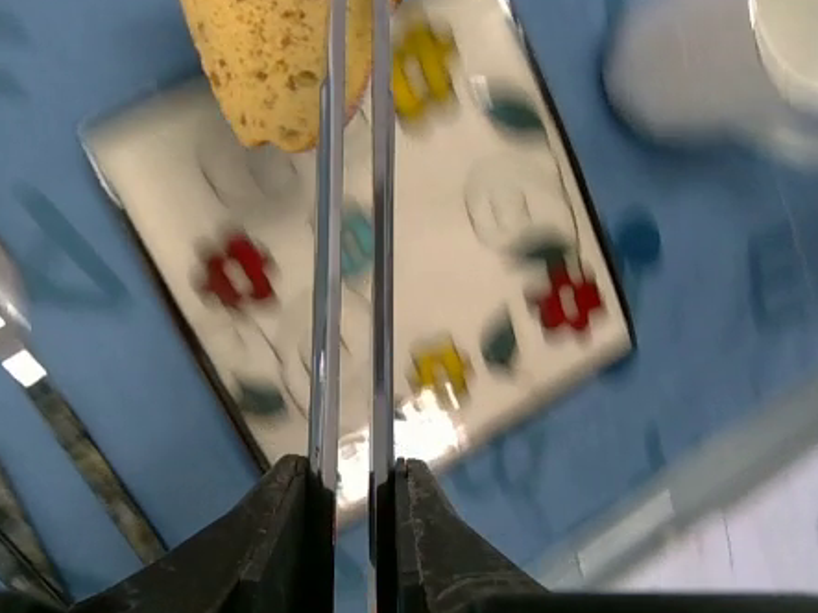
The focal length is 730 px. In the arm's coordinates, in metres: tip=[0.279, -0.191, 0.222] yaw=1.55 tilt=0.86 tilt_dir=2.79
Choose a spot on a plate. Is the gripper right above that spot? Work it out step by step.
Plate: pixel (523, 248)
Spot straight below the gripper: (223, 395)
Offset right in the image: about 0.155 m
Offset up in the image: about 0.071 m
Image right, in the arm's axes = (cos(yaw), sin(yaw)) = (cos(1.55), sin(1.55)) = (0.021, 1.000)
Image up, in the arm's axes = (-sin(yaw), cos(yaw)) = (-1.000, 0.021)
Move = offset right * image right + offset up * image up = 0.155 * (0.021, 1.000) + 0.071 * (-1.000, 0.021) = (-0.068, 0.156) m
Target = tip + move = (0.279, -0.191) + (-0.068, 0.156) = (0.211, -0.035) m
Length of the move = sqrt((-0.068)^2 + 0.156^2) = 0.170 m
Lined up (within 0.02 m)? 0.170 >= 0.02, so no
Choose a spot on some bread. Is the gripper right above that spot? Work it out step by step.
Bread: pixel (274, 36)
Spot straight below the gripper: (223, 395)
Offset right in the image: about 0.000 m
Offset up in the image: about 0.114 m
Image right, in the arm's axes = (cos(yaw), sin(yaw)) = (cos(1.55), sin(1.55)) = (0.021, 1.000)
Image up, in the arm's axes = (-sin(yaw), cos(yaw)) = (-1.000, 0.021)
Move = offset right * image right + offset up * image up = 0.000 * (0.021, 1.000) + 0.114 * (-1.000, 0.021) = (-0.114, 0.002) m
Target = tip + move = (0.279, -0.191) + (-0.114, 0.002) = (0.165, -0.189) m
Length of the move = sqrt((-0.114)^2 + 0.002^2) = 0.114 m
Lined up (within 0.02 m)? 0.114 >= 0.02, so no
